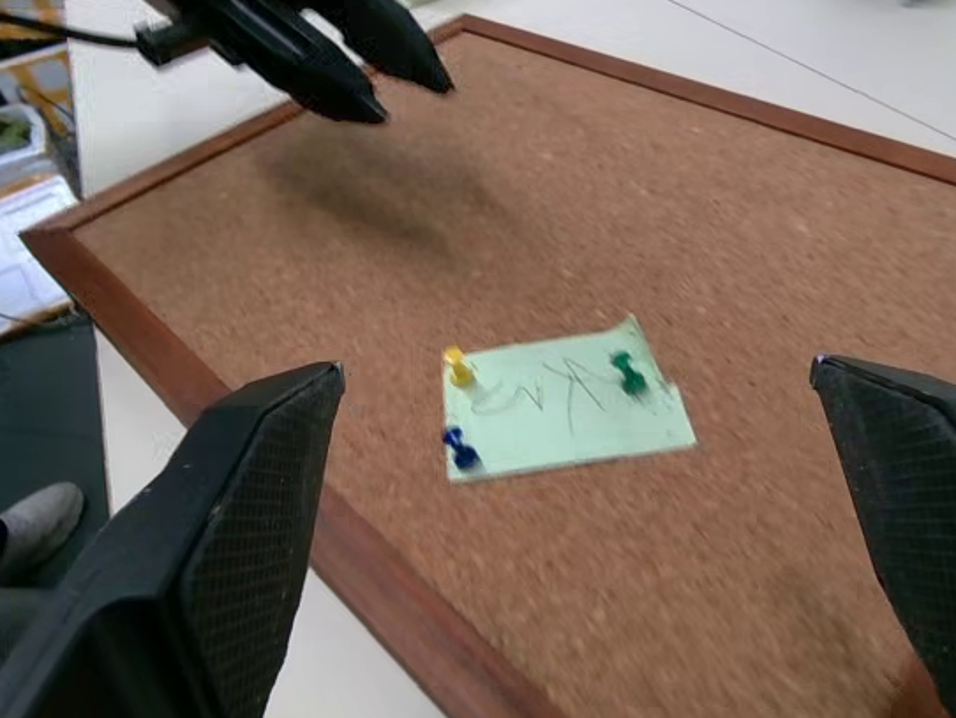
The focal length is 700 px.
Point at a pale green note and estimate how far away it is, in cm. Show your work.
Pixel: (547, 406)
Edges: (446, 415), (666, 381)
Apparent size = √((666 − 446)² + (415 − 381)²) = 223 px
Real size ≈ 7.2 cm
Distance = focal length × real size / apparent size = 700 × 7.2 / 223 = 22.6 cm
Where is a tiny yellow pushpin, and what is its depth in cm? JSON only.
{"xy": [461, 373], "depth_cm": 23.2}
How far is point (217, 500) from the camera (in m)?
0.06
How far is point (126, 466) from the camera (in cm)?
22.9
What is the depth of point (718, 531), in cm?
18.9
